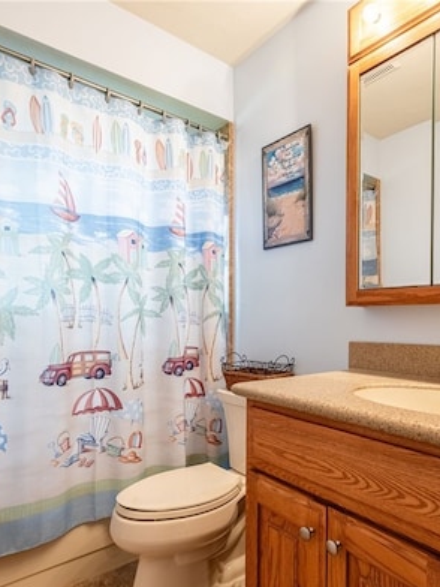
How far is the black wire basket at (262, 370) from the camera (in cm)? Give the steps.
Endpoints: (222, 372), (294, 358)
True size ~ 32.6 cm
Size in pixels = sqrt((294 - 222)**2 + (372 - 358)**2) = 73 px
Focal length ~ 370 px
Depth = focal length * true size / size in pixels = 370 * 32.6 / 73 = 165.2 cm
